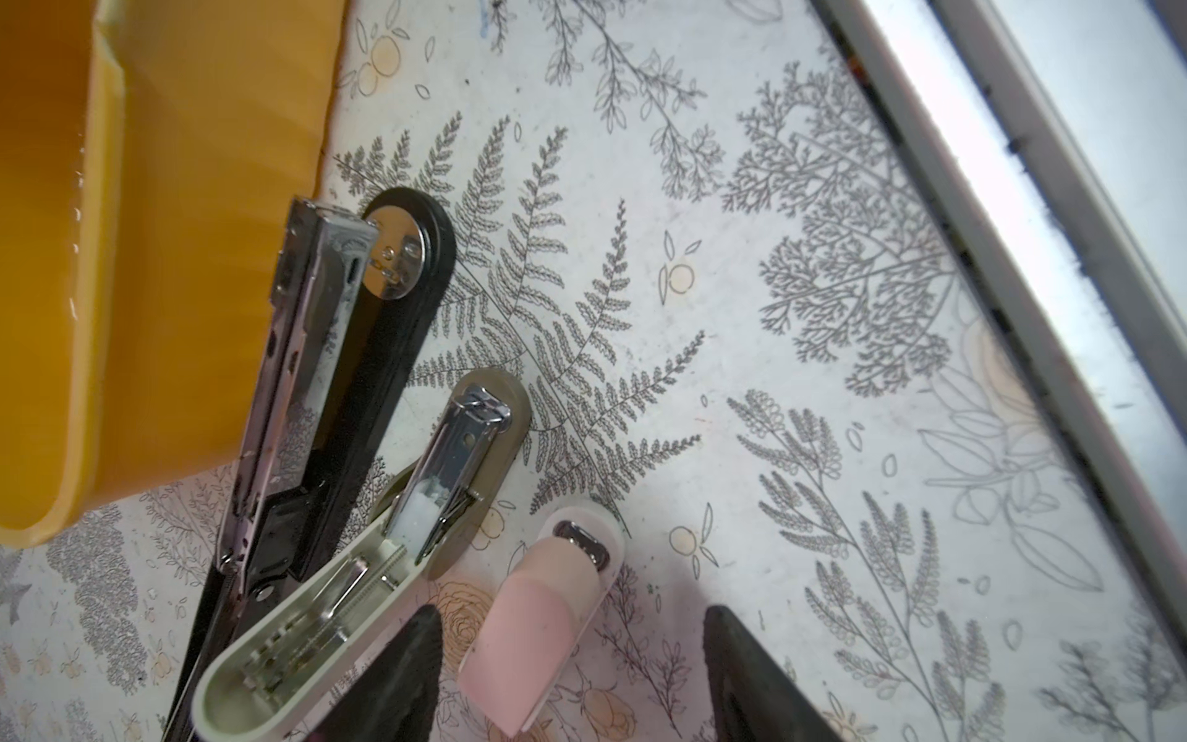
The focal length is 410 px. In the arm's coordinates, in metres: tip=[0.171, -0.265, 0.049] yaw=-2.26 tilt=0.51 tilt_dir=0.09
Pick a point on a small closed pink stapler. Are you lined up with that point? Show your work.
Small closed pink stapler: pixel (546, 635)
Spot straight below the gripper: (578, 618)
Gap right in the image ≈ -0.009 m
Gap up in the image ≈ -0.006 m
Image right, in the arm's axes = (cos(yaw), sin(yaw)) = (cos(-2.26), sin(-2.26)) = (-0.636, -0.772)
Image up, in the arm's axes = (-sin(yaw), cos(yaw)) = (0.772, -0.636)
Move = gap right × image right + gap up × image up = -0.009 × (-0.636, -0.772) + (-0.006) × (0.772, -0.636) = (0.001, 0.011) m
New position = tip + move = (0.171, -0.265) + (0.001, 0.011) = (0.172, -0.254) m
Length of the move = √(0.001² + 0.011²) = 0.011 m
Lined up (within 0.02 m)? 0.011 < 0.02, so yes
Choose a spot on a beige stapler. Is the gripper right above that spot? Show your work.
Beige stapler: pixel (322, 617)
Spot straight below the gripper: (578, 618)
Gap right in the image ≈ -0.079 m
Gap up in the image ≈ -0.014 m
Image right, in the arm's axes = (cos(yaw), sin(yaw)) = (cos(-2.26), sin(-2.26)) = (-0.636, -0.772)
Image up, in the arm's axes = (-sin(yaw), cos(yaw)) = (0.772, -0.636)
Move = gap right × image right + gap up × image up = -0.079 × (-0.636, -0.772) + (-0.014) × (0.772, -0.636) = (0.039, 0.070) m
New position = tip + move = (0.171, -0.265) + (0.039, 0.070) = (0.210, -0.195) m
Length of the move = √(0.039² + 0.070²) = 0.080 m
Lined up (within 0.02 m)? 0.080 ≥ 0.02, so no
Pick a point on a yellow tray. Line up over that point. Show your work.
Yellow tray: pixel (161, 257)
Spot straight below the gripper: (578, 618)
Gap right in the image ≈ -0.114 m
Gap up in the image ≈ 0.082 m
Image right, in the arm's axes = (cos(yaw), sin(yaw)) = (cos(-2.26), sin(-2.26)) = (-0.636, -0.772)
Image up, in the arm's axes = (-sin(yaw), cos(yaw)) = (0.772, -0.636)
Move = gap right × image right + gap up × image up = -0.114 × (-0.636, -0.772) + 0.082 × (0.772, -0.636) = (0.136, 0.036) m
New position = tip + move = (0.171, -0.265) + (0.136, 0.036) = (0.307, -0.229) m
Length of the move = √(0.136² + 0.036²) = 0.141 m
Lined up before moving (within 0.02 m)? 0.141 ≥ 0.02, so no
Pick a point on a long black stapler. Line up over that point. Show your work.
Long black stapler: pixel (385, 359)
Spot straight below the gripper: (578, 618)
Gap right in the image ≈ -0.084 m
Gap up in the image ≈ 0.054 m
Image right, in the arm's axes = (cos(yaw), sin(yaw)) = (cos(-2.26), sin(-2.26)) = (-0.636, -0.772)
Image up, in the arm's axes = (-sin(yaw), cos(yaw)) = (0.772, -0.636)
Move = gap right × image right + gap up × image up = -0.084 × (-0.636, -0.772) + 0.054 × (0.772, -0.636) = (0.095, 0.031) m
New position = tip + move = (0.171, -0.265) + (0.095, 0.031) = (0.266, -0.234) m
Length of the move = √(0.095² + 0.031²) = 0.100 m
Lined up before moving (within 0.02 m)? 0.100 ≥ 0.02, so no
